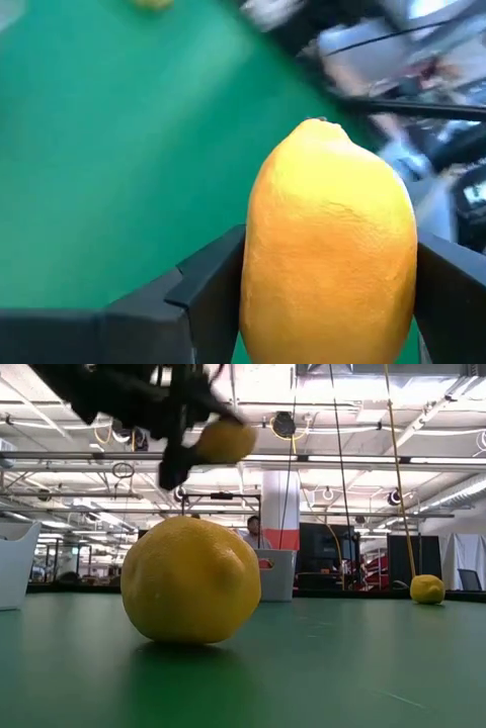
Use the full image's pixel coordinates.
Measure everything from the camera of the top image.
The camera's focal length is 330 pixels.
Give me the fingertip distance to the orange-yellow lemon at 330,244. Report lengths in centimetres. Answer in JSON. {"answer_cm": 3.7}
